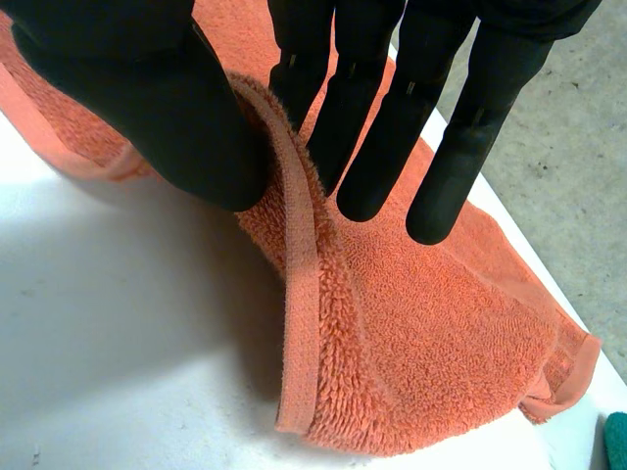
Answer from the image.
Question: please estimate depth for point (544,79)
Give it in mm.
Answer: 554 mm.

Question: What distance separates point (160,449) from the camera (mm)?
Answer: 109 mm.

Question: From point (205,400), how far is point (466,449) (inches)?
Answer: 6.1 in.

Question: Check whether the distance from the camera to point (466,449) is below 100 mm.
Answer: Nope.

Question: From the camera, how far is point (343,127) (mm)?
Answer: 135 mm.

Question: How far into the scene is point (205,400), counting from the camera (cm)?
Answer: 12.4 cm.

